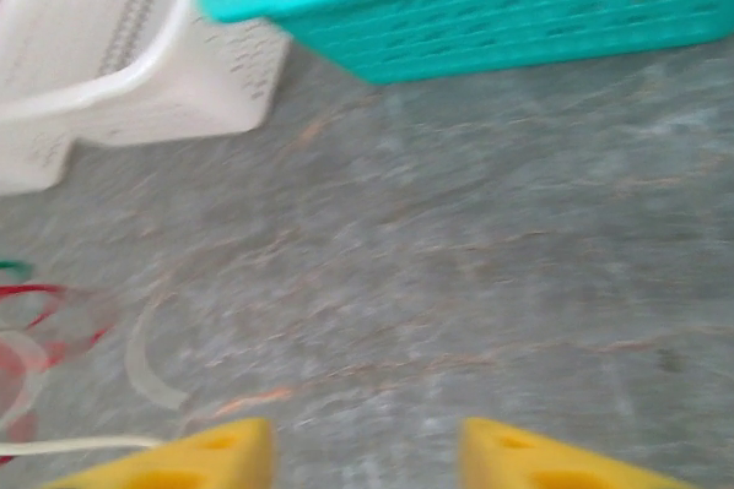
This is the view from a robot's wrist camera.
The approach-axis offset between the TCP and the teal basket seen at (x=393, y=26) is 17.8 cm.
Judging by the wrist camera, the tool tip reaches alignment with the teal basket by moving up.
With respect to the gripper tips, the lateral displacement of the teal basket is 1.3 cm to the right.
